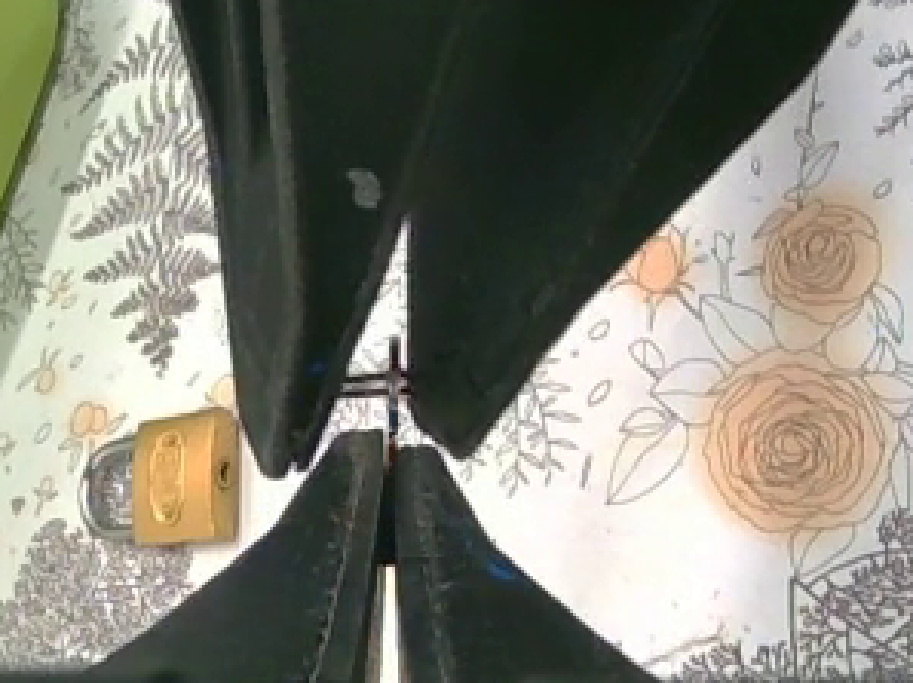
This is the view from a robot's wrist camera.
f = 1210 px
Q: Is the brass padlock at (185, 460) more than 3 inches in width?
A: No.
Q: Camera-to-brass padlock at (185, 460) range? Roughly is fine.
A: 13 inches.
